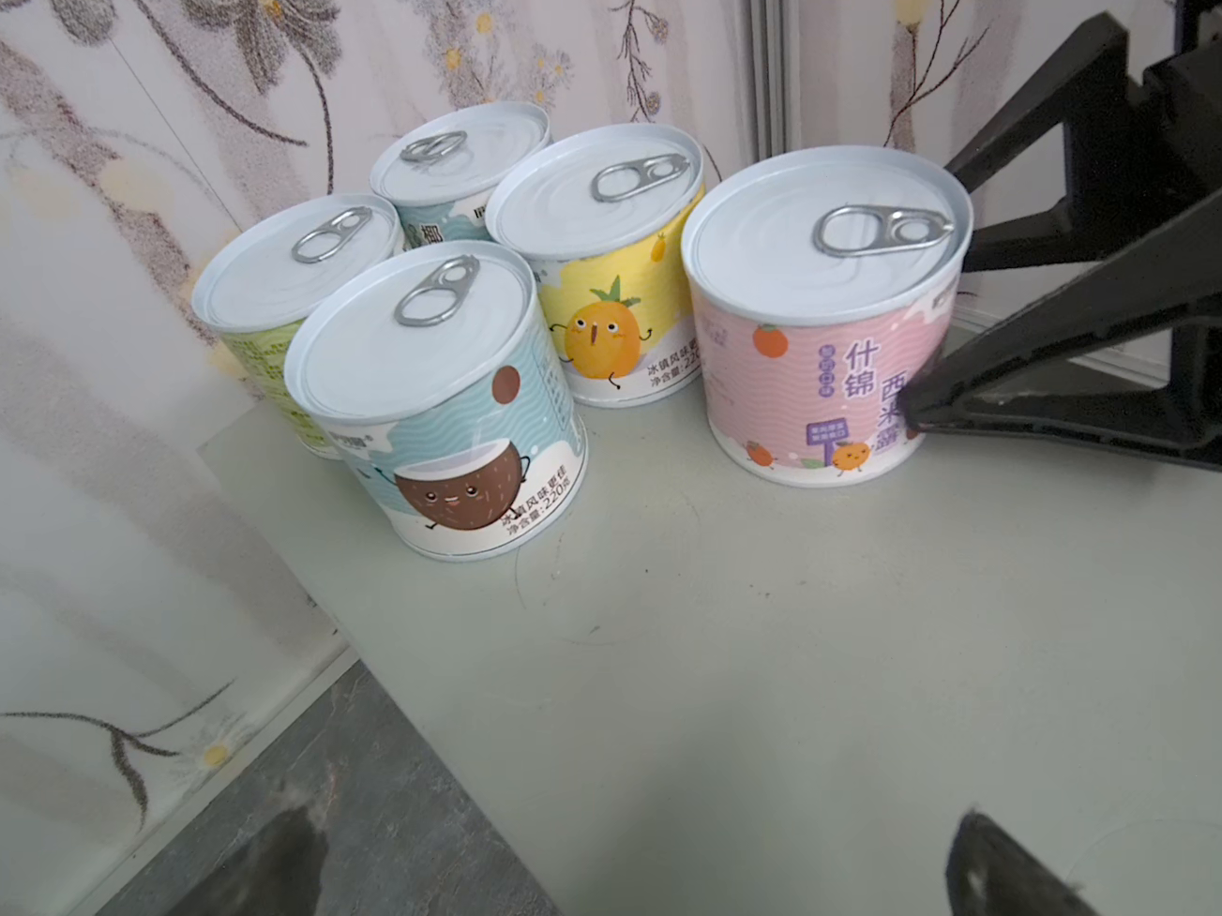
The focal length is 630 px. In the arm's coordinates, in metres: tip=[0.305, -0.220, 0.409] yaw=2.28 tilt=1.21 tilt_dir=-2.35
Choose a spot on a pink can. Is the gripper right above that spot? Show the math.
Pink can: at (827, 246)
Going straight down, the gripper lands at: (679, 912)
Error right in the image ≈ 0.056 m
Error up in the image ≈ 0.126 m
Image right, in the arm's axes = (cos(yaw), sin(yaw)) = (cos(2.28), sin(2.28)) = (-0.651, 0.759)
Image up, in the arm's axes = (-sin(yaw), cos(yaw)) = (-0.759, -0.651)
Move = error right × image right + error up × image up = 0.056 × (-0.651, 0.759) + 0.126 × (-0.759, -0.651) = (-0.132, -0.040) m
Goal = tip + move = (0.305, -0.220) + (-0.132, -0.040) = (0.173, -0.260) m
Distance to move = √((-0.132)² + (-0.040)²) = 0.138 m
Lined up (within 0.02 m)? 0.138 ≥ 0.02, so no
